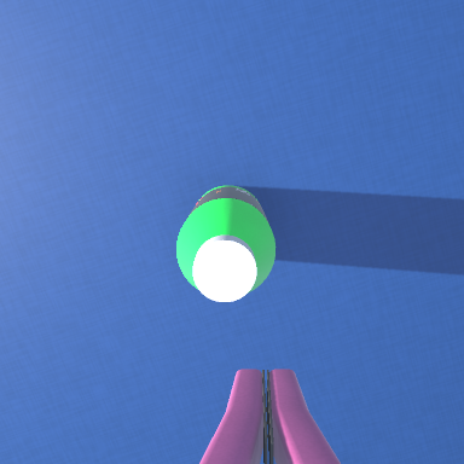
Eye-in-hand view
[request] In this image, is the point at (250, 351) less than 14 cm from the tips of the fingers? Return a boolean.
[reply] false
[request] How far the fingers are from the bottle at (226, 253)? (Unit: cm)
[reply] 8.6 cm
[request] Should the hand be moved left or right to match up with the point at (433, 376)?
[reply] right
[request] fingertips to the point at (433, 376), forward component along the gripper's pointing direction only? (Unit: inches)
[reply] 9.4 in
